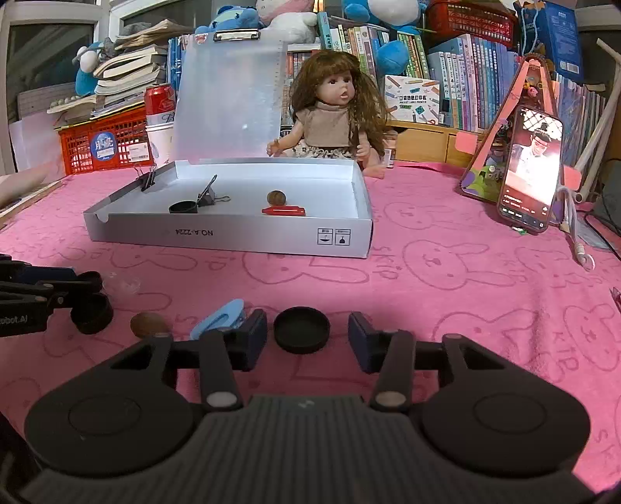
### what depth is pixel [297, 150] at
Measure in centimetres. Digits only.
51.8

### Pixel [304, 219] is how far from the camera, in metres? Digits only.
0.225

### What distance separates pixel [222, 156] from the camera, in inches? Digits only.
20.3

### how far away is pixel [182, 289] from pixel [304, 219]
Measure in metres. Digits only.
0.108

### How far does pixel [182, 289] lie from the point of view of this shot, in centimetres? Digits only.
20.0

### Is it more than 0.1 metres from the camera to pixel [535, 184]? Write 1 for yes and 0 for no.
1

